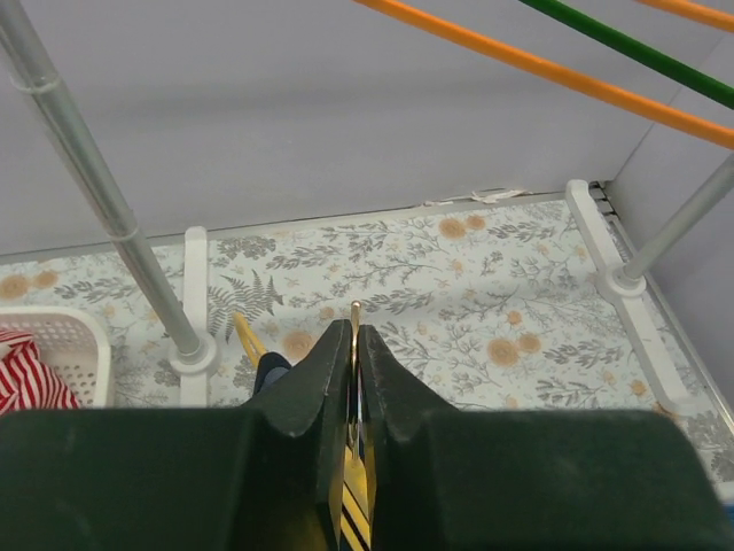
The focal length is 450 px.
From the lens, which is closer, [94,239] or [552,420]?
[552,420]

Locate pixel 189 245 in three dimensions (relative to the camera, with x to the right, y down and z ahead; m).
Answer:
(-0.231, -0.048, 0.617)

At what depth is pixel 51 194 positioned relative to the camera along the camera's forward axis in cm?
55.9

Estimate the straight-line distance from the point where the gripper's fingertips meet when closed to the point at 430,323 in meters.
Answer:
0.460

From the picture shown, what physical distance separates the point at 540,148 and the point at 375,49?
0.318 m

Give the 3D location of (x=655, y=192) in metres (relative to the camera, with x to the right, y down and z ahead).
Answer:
(0.454, -0.133, 0.678)

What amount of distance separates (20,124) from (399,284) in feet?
1.569

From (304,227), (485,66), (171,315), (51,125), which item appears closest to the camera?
(51,125)

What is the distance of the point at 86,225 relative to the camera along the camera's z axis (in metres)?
0.613

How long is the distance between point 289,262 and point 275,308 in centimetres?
7.4

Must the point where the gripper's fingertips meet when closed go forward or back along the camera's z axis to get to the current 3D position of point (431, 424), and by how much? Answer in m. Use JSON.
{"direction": "back", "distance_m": 0.110}

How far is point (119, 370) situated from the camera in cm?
53.8

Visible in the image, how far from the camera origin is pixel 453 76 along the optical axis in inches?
21.15

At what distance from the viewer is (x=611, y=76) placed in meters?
0.579

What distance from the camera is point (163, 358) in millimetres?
550

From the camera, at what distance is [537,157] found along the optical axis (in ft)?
2.248

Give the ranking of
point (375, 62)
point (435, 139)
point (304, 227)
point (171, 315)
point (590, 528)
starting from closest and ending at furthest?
point (590, 528) → point (171, 315) → point (375, 62) → point (435, 139) → point (304, 227)

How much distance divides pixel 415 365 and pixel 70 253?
499 mm

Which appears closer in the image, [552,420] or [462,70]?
[552,420]

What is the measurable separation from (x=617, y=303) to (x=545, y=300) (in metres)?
0.099

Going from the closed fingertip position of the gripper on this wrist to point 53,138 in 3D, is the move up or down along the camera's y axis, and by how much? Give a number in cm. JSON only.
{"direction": "up", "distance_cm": 9.8}

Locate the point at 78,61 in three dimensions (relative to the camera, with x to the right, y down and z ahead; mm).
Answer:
(-274, -214, 436)

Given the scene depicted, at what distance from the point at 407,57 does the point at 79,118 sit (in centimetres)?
36.7

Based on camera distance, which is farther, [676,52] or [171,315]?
[676,52]

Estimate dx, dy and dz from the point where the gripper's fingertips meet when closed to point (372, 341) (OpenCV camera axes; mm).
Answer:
(5, -1, -29)

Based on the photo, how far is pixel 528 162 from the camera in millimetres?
691

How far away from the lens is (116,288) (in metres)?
0.596
